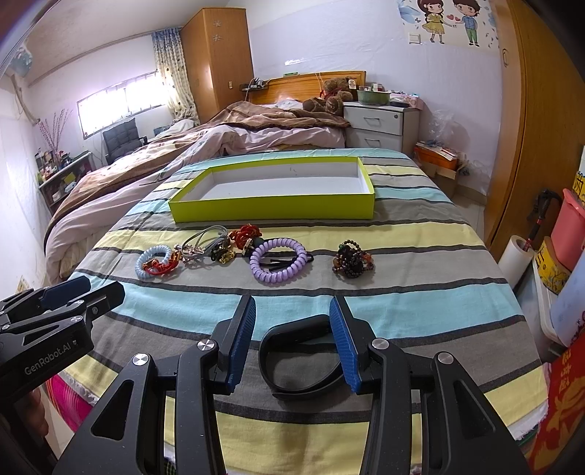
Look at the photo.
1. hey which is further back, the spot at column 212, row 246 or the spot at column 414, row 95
spot at column 414, row 95
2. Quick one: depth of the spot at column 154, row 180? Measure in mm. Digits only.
669
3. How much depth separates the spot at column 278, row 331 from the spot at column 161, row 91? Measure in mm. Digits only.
1949
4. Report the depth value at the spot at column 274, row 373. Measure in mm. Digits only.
131
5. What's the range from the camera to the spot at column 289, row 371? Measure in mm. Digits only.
132
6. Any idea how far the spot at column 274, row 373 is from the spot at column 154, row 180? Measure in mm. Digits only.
781
